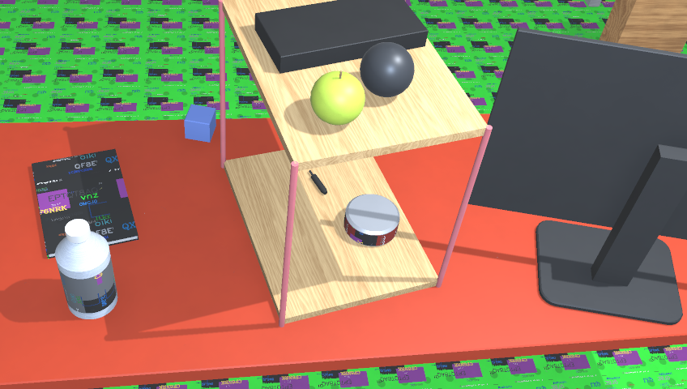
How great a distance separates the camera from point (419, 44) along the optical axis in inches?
41.67

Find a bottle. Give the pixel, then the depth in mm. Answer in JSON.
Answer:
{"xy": [86, 271], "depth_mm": 1027}

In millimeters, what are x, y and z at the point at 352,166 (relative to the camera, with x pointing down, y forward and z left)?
(-47, 1341, -14)

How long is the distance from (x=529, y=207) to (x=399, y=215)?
213 millimetres

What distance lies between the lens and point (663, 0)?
2.305 meters

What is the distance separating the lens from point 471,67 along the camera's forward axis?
294.2 centimetres

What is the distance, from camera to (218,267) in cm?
118.7

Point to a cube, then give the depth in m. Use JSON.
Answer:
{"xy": [200, 123], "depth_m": 1.333}

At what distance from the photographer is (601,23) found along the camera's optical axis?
3.230m

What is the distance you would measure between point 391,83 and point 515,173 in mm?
278

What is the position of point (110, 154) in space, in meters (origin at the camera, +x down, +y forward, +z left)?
(-0.066, 1.307, 0.383)

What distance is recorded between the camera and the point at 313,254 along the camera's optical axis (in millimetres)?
1206

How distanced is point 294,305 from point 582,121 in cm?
47.0

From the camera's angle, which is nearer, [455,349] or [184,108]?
[455,349]

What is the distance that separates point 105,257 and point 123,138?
358mm

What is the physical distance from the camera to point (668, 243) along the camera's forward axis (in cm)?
131.5

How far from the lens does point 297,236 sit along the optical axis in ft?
4.023

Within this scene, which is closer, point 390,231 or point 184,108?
point 390,231

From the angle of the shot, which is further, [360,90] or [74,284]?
[74,284]
